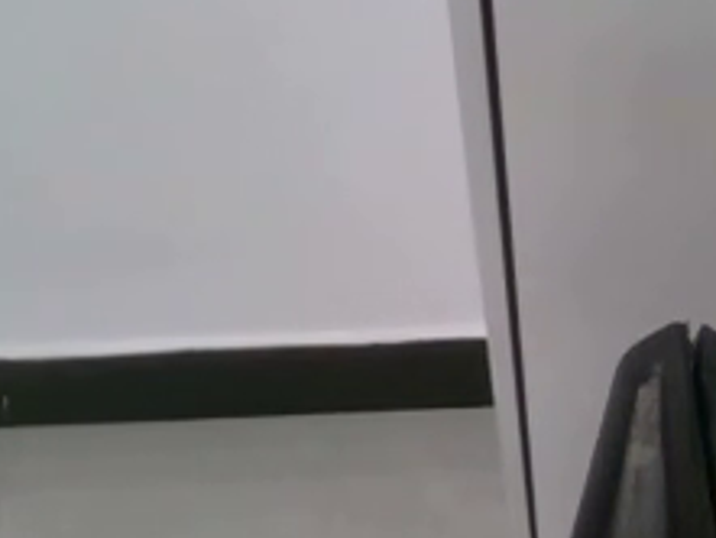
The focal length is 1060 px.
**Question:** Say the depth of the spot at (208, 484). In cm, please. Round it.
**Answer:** 66

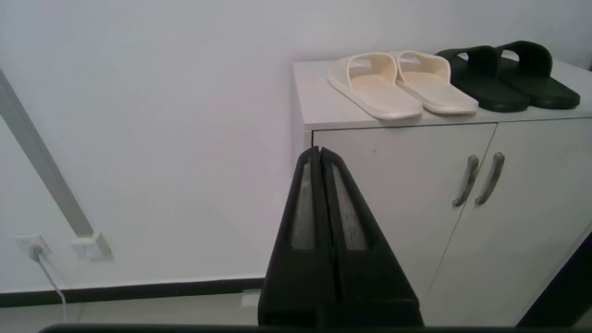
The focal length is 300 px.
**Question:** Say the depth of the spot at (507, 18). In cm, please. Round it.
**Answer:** 51

